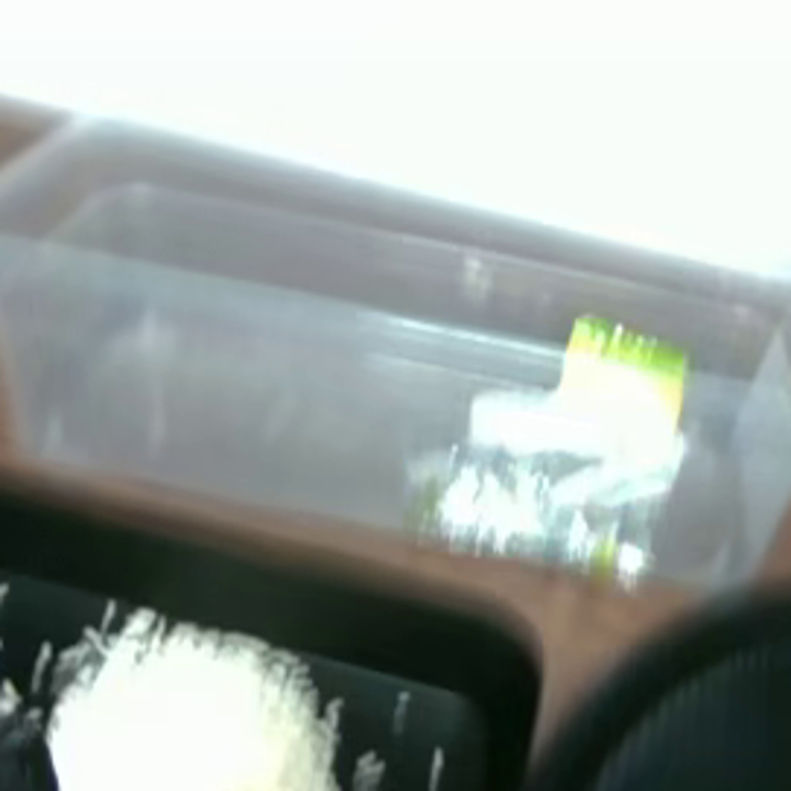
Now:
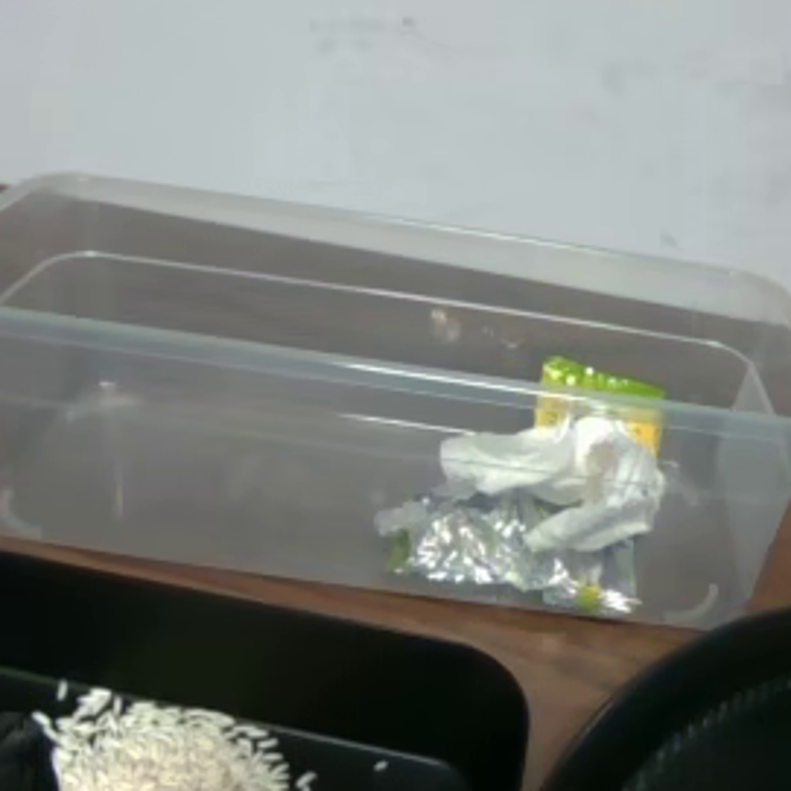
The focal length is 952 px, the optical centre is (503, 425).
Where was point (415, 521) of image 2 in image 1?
[445, 467]
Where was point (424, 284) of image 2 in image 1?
[459, 232]
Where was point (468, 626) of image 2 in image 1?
[492, 572]
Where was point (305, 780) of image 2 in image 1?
[333, 706]
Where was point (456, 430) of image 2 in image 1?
[487, 380]
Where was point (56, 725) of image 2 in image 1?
[106, 640]
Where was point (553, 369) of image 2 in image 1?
[583, 325]
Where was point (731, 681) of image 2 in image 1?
[735, 638]
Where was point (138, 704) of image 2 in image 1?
[181, 626]
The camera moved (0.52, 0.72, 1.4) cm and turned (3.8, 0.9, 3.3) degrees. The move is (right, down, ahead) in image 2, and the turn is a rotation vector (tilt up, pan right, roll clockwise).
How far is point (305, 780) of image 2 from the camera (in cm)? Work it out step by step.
Same point in image 1: (333, 706)
Lens distortion: small
Corrected for the turn = (333, 706) rotated by (-3.8, -0.9, -3.3) degrees = (332, 787)
Parallax in x = 332 - 305 = 27 px
Pixels from centre = 332 - 503 = -171 px
Depth = (focal length * move right - pixels from centre * move ahead) / parallax = (952 * 0.52 - (-171) * 1.4) / 27 = (495.04 - (-239.4)) / 27 = 734.44 / 27 = 27.2 cm
